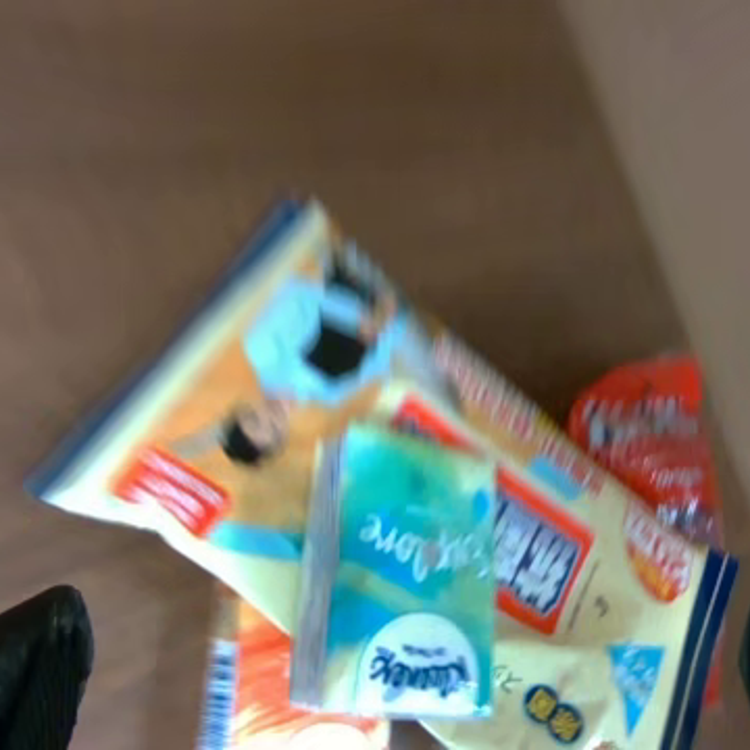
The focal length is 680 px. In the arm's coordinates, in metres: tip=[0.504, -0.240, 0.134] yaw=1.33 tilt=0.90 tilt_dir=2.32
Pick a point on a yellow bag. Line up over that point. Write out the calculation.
Yellow bag: pixel (236, 396)
Going straight down, the gripper lands at: (153, 590)
Gap right in the picture: about 0.012 m
Gap up in the picture: about 0.059 m
Picture right, in the arm's axes = (cos(yaw), sin(yaw)) = (cos(1.33), sin(1.33)) = (0.238, 0.971)
Picture up, in the arm's axes = (-sin(yaw), cos(yaw)) = (-0.971, 0.238)
Move = gap right * picture right + gap up * picture up = 0.012 * (0.238, 0.971) + 0.059 * (-0.971, 0.238) = (-0.054, 0.026) m
New position = tip + move = (0.504, -0.240) + (-0.054, 0.026) = (0.450, -0.214) m
Distance to move = sqrt((-0.054)^2 + 0.026^2) = 0.060 m
Lined up before moving (within 0.02 m)? 0.060 >= 0.02, so no
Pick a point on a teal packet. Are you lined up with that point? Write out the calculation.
Teal packet: pixel (405, 573)
Going straight down, the gripper lands at: (153, 590)
Gap right in the picture: about 0.049 m
Gap up in the picture: about 0.006 m
Picture right, in the arm's axes = (cos(yaw), sin(yaw)) = (cos(1.33), sin(1.33)) = (0.238, 0.971)
Picture up, in the arm's axes = (-sin(yaw), cos(yaw)) = (-0.971, 0.238)
Move = gap right * picture right + gap up * picture up = 0.049 * (0.238, 0.971) + 0.006 * (-0.971, 0.238) = (0.006, 0.049) m
New position = tip + move = (0.504, -0.240) + (0.006, 0.049) = (0.510, -0.191) m
Distance to move = sqrt(0.006^2 + 0.049^2) = 0.049 m
Lined up (within 0.02 m)? 0.049 >= 0.02, so no
